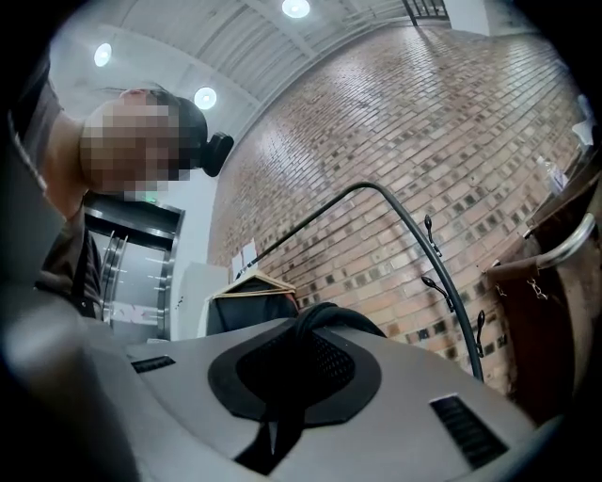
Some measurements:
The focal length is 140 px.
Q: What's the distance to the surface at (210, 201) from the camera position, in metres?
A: 2.775 m.
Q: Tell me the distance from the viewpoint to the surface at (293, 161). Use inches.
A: 47.8 in.
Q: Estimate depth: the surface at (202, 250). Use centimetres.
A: 215.5 cm.
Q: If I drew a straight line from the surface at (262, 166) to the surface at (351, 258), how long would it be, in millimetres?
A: 1567 mm.
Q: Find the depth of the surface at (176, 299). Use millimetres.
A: 1474 mm.
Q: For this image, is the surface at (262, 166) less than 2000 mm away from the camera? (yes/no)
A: Yes.
